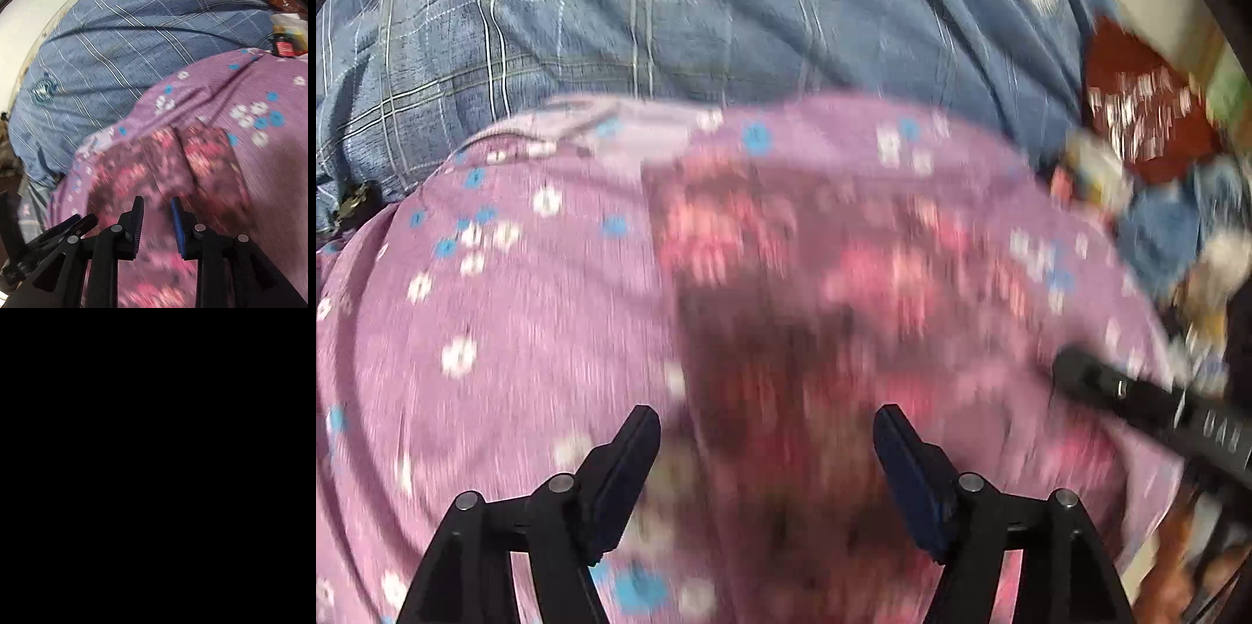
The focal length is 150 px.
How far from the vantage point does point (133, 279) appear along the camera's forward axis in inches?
4.54

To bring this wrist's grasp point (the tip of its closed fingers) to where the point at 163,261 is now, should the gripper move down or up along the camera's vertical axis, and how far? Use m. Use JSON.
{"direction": "down", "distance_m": 0.058}

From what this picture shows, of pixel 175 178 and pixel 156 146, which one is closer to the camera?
pixel 175 178

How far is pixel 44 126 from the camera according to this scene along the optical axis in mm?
422

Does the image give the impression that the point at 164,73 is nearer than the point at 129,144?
No

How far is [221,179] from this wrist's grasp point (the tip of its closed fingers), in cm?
7.4

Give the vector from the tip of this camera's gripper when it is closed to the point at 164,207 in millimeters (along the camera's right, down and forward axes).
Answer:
(9, 10, 11)

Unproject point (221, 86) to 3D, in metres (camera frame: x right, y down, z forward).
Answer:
(0.117, -0.119, 0.216)

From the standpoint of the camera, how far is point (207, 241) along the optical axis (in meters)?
0.064

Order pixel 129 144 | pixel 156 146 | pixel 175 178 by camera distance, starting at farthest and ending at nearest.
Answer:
pixel 129 144 > pixel 156 146 > pixel 175 178

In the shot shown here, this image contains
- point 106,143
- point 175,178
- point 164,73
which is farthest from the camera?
point 106,143

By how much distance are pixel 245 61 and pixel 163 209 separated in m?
0.310

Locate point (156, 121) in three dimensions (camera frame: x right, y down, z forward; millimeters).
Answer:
(4, -61, 266)

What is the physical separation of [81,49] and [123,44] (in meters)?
0.125

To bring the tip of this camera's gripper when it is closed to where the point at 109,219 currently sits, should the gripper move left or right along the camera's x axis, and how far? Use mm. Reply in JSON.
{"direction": "left", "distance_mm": 63}

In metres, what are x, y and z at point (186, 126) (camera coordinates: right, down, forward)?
(0.049, -0.041, 0.214)

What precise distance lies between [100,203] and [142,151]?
106mm

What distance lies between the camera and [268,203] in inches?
4.10

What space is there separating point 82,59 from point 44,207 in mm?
609

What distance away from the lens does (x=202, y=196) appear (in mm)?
139

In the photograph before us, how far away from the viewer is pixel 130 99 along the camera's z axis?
351mm

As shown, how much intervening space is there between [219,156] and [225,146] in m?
0.017

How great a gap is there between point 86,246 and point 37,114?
1.840 ft

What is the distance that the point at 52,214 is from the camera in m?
0.425

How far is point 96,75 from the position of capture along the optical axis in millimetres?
320

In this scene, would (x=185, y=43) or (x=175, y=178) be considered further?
(x=185, y=43)

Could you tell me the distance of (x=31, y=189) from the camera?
54.0cm
